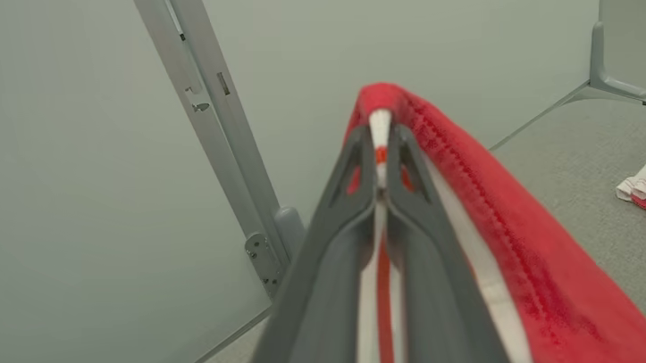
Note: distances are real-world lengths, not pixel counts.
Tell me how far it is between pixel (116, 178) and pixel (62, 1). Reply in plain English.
The distance separating pixel (116, 178) and pixel (62, 1) is roughly 0.187 metres.
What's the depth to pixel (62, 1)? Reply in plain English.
In camera coordinates, pixel (62, 1) has a depth of 0.395 metres.
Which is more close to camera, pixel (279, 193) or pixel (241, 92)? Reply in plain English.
Weighing pixel (279, 193) against pixel (241, 92) for camera distance, the nearer is pixel (241, 92).
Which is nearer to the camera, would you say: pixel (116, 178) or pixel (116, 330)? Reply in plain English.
From the camera's viewpoint, the closer of pixel (116, 178) and pixel (116, 330) is pixel (116, 178).
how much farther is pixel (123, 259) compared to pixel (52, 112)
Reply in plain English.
From the viewpoint, pixel (123, 259) is farther than pixel (52, 112) by approximately 0.107 metres.
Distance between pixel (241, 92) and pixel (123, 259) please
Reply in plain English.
The straight-line distance between pixel (241, 92) and pixel (123, 259) is 0.234 metres.
